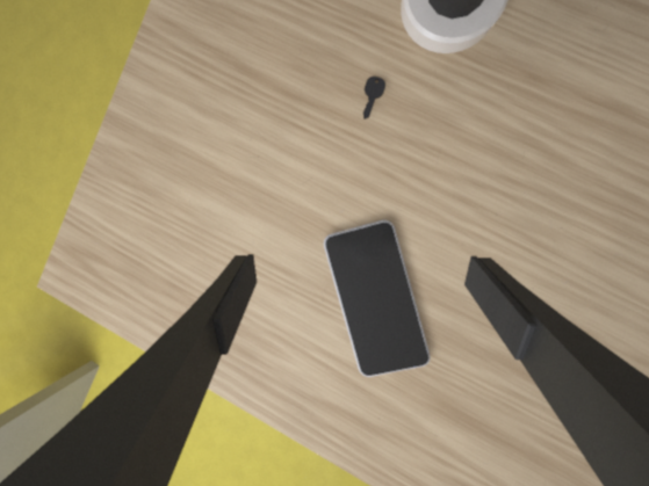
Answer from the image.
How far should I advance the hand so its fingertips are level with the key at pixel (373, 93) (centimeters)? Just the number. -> 21.2
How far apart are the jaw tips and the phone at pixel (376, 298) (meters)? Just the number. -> 0.188
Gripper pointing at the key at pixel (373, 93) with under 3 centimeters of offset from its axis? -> no
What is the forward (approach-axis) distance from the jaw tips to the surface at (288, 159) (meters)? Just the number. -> 0.201
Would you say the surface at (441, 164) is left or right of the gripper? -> right
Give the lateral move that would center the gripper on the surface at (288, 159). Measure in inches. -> left by 2.3
